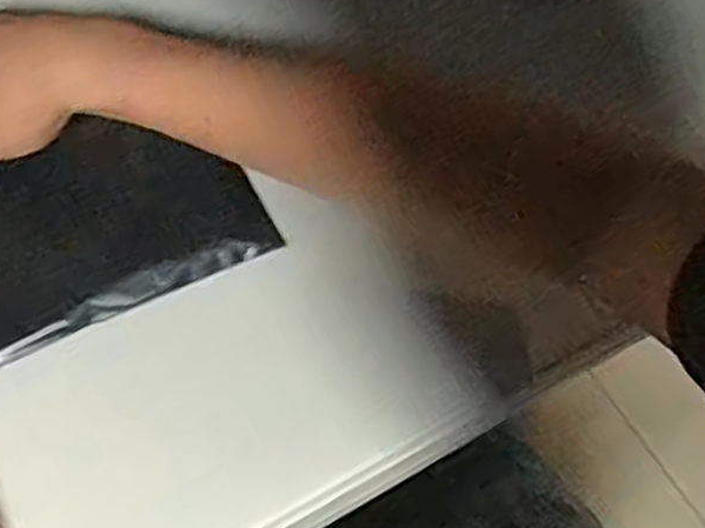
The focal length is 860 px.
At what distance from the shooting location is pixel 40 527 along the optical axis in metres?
0.401

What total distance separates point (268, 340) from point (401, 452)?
0.288 feet

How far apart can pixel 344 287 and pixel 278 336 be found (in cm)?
4.4

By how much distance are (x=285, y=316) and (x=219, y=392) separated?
0.171ft

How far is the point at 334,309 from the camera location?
1.512 ft

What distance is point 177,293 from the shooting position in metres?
0.450

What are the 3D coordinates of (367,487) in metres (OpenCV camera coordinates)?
(0.006, 0.111, 0.444)

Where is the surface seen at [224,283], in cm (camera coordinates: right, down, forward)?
(-6.9, 1.0, 45.6)

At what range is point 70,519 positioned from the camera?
1.335ft

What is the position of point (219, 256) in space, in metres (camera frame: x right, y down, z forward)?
(-0.072, -0.004, 0.455)

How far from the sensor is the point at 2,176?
46.6 centimetres

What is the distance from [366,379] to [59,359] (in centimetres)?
15.8

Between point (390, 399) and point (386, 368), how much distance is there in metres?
0.016

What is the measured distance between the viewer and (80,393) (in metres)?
0.424

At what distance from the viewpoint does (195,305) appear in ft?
1.482

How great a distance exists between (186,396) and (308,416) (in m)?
0.064

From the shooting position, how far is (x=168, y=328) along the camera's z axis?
1.465 ft

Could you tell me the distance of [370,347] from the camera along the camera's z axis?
1.506 ft
